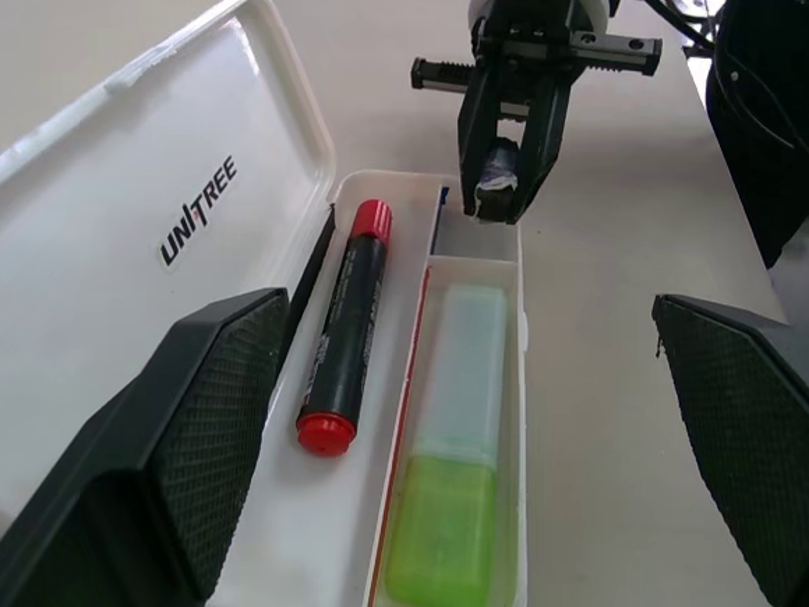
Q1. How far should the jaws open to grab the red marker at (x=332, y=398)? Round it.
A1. Around 2 centimeters across.

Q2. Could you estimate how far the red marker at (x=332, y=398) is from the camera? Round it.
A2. Depth: 17 centimeters.

